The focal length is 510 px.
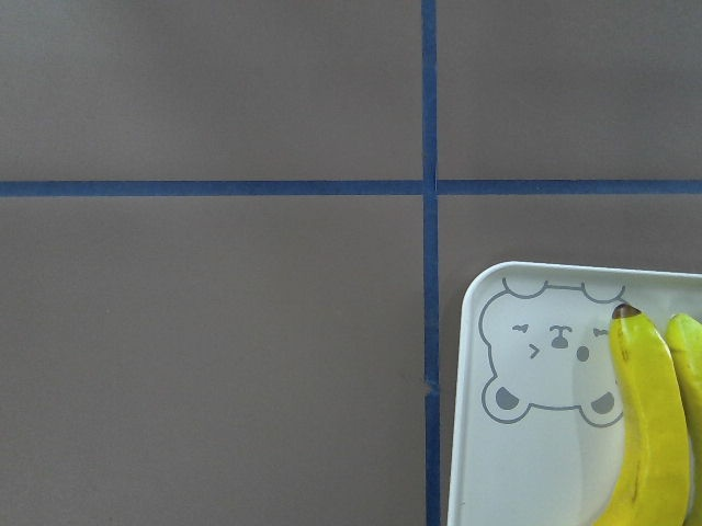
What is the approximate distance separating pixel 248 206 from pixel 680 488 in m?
0.33

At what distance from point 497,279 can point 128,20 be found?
0.30 metres

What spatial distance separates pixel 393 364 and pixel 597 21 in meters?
0.27

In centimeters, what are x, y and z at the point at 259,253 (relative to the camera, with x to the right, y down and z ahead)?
(-6.1, -0.8, 34.0)

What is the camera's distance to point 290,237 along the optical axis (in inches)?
13.42

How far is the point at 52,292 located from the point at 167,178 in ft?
0.35

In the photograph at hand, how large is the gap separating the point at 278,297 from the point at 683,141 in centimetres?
30.1

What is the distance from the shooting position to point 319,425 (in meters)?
0.34

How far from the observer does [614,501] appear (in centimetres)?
34.2

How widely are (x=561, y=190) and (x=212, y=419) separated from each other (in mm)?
282

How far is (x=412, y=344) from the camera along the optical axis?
0.35m

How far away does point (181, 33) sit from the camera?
13.21 inches

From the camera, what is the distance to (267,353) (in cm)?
34.1

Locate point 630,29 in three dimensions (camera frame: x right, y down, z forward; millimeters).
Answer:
(193, -164, 351)

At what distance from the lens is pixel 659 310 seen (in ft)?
1.16

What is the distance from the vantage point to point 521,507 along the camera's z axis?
347 millimetres

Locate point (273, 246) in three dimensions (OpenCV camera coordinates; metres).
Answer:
(-0.052, -0.013, 0.341)

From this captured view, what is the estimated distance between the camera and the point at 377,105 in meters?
0.34
